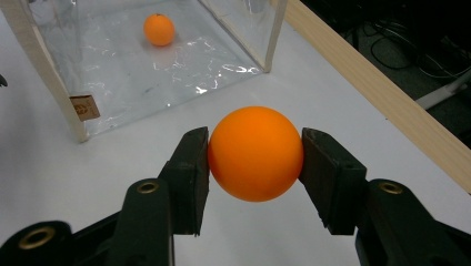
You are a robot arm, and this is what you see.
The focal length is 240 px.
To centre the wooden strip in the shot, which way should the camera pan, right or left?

right

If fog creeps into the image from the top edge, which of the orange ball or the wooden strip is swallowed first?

the wooden strip

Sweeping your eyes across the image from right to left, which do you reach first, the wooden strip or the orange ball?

the wooden strip

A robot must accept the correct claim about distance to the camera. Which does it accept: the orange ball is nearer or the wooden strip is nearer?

the orange ball is nearer

